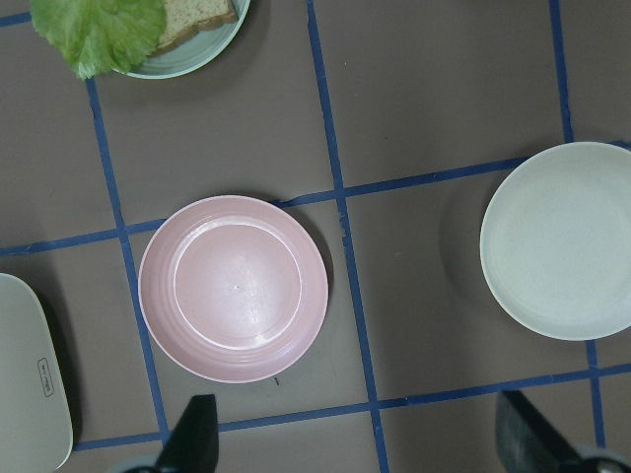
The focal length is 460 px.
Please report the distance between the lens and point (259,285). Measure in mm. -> Its depth is about 508 millimeters.
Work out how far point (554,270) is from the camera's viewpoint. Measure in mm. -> It's 485 millimeters away.
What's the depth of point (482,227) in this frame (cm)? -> It's roughly 46.1 centimeters from the lens.
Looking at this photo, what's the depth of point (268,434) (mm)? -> Approximately 527 millimeters.
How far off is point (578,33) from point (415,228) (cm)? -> Just about 25.7 centimeters.
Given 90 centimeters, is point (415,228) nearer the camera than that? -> Yes.
